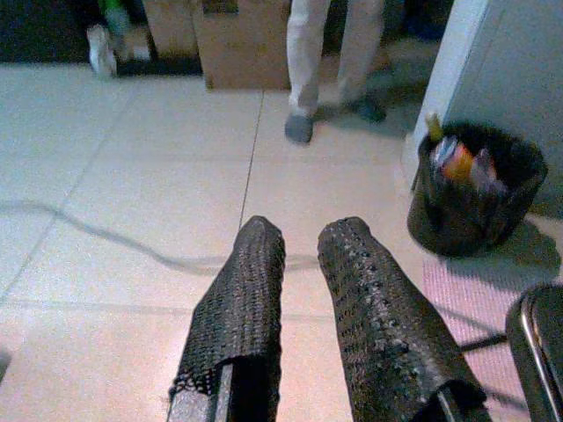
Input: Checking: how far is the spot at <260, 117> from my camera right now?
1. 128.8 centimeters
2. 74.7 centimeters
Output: 1
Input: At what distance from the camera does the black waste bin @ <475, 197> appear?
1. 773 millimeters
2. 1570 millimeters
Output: 1
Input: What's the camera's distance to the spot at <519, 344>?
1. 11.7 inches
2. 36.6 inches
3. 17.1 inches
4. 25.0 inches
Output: 3
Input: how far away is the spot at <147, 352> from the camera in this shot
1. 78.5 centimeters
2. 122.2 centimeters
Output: 1
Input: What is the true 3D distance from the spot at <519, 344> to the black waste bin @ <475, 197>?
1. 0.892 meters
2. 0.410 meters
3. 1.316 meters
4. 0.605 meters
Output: 2
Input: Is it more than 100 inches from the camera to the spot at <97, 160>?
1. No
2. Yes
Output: 1
